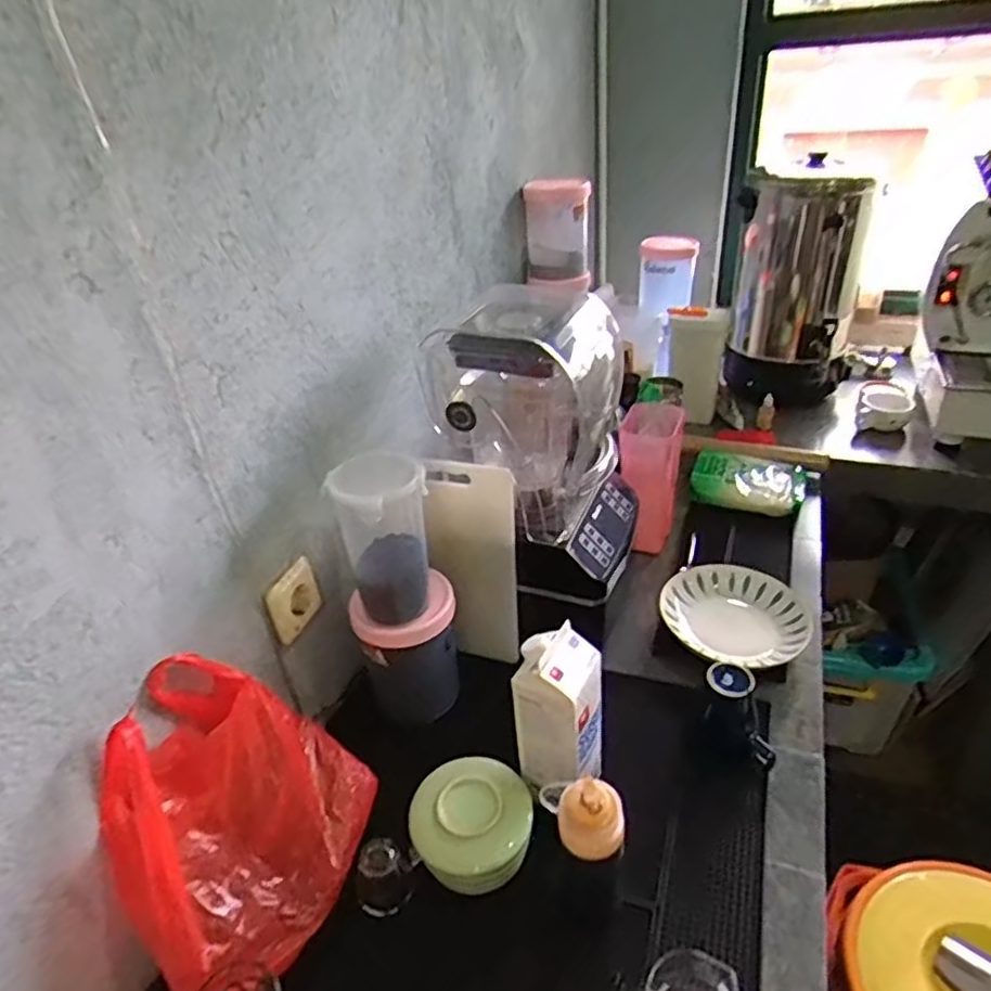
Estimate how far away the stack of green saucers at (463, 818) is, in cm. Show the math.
Edges: (470, 756), (470, 896)
Actual span ≈ 15.3 cm
Span in the image = 896 - 756 = 140 px
Focal length ≈ 690 px
Depth = focal length · actual span / span in the image = 690 · 15.3 / 140 = 75.4 cm
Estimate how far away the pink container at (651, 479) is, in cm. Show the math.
Edges: (653, 402), (641, 553)
Actual span ≈ 26.5 cm
Span in the image = √((653 - 641)² + (553 - 402)²) = 151 px
Depth = focal length · actual span / span in the image = 690 · 26.5 / 151 = 121.1 cm
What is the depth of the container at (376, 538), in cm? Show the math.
Edges: (364, 453), (419, 617)
Actual span ≈ 20.2 cm
Span in the image = √((419 - 364)² + (617 - 453)²) = 173 px
Depth = focal length · actual span / span in the image = 690 · 20.2 / 173 = 80.6 cm
